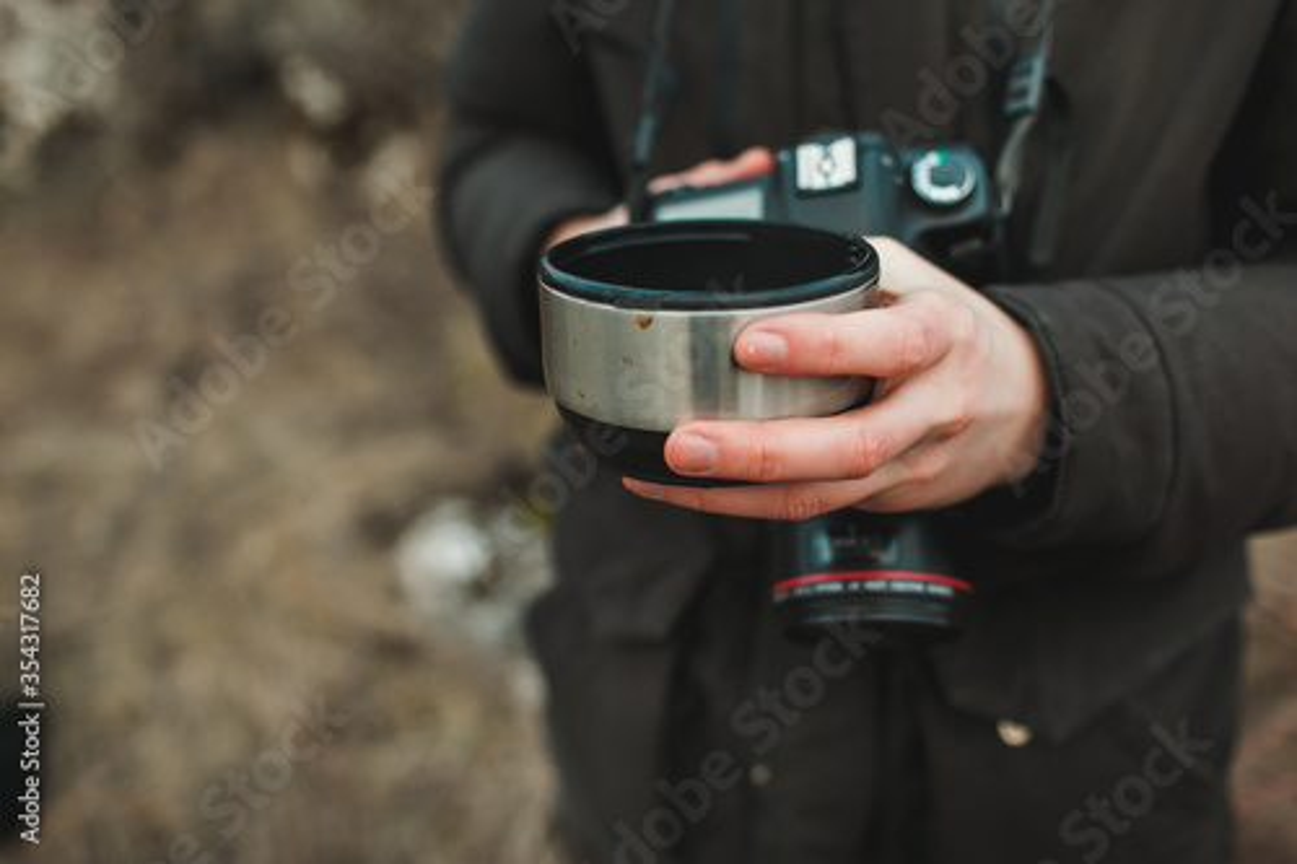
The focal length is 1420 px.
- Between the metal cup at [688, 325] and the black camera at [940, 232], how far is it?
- 15 centimetres.
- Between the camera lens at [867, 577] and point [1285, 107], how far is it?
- 23 centimetres.
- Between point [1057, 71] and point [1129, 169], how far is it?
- 5 centimetres.
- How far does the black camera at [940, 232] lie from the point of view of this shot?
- 51 centimetres.
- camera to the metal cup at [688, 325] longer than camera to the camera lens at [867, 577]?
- No.
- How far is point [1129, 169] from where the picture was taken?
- 53 centimetres.
